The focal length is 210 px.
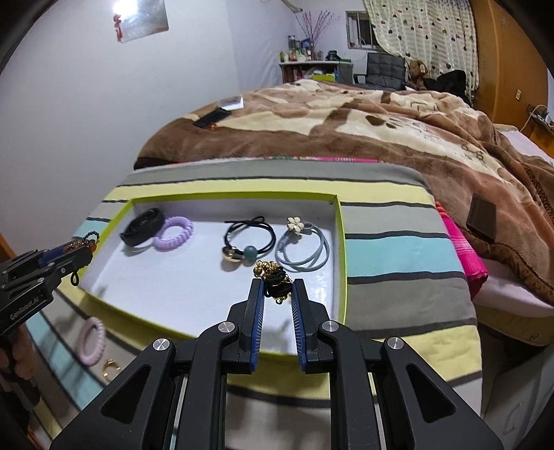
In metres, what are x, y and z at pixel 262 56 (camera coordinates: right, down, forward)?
(-0.131, -1.850, 1.669)

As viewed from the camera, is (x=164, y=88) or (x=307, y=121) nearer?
(x=307, y=121)

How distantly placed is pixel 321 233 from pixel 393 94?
114.8 cm

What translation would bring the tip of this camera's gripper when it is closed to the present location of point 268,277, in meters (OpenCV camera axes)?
(-0.005, -0.010, -0.006)

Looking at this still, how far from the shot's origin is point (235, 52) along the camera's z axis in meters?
1.415

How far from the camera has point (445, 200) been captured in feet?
1.029

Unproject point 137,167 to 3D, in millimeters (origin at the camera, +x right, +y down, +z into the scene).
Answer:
(-592, -280, 747)

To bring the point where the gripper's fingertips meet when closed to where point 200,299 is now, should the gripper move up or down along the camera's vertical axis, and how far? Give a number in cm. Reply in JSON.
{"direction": "down", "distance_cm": 2.1}

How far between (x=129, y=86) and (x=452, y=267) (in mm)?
1714

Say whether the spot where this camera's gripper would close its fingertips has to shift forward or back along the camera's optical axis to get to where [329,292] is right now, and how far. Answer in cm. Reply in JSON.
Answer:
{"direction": "forward", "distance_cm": 3.4}

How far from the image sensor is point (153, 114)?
1.170 metres

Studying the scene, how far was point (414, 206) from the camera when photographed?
8.69 inches

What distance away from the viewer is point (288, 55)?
185.2cm

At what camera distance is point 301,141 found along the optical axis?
0.528 metres

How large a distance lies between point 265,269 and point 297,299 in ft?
0.117

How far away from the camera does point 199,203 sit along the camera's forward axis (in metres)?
0.239

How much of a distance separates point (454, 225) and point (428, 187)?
96 millimetres

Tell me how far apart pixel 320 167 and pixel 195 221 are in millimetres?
190

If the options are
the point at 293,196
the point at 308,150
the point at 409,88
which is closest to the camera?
the point at 293,196

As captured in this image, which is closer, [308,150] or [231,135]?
[308,150]

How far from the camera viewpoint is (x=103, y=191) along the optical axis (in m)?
1.103

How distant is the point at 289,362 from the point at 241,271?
9.1cm

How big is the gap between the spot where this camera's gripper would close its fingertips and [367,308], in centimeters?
7.6

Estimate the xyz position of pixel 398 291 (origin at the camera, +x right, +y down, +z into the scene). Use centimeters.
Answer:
(10.2, 4.9, 15.1)

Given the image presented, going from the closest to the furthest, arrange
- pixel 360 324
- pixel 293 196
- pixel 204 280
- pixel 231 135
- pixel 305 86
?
pixel 360 324, pixel 204 280, pixel 293 196, pixel 231 135, pixel 305 86

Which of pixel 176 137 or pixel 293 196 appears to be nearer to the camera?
pixel 293 196

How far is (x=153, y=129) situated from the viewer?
1233 millimetres
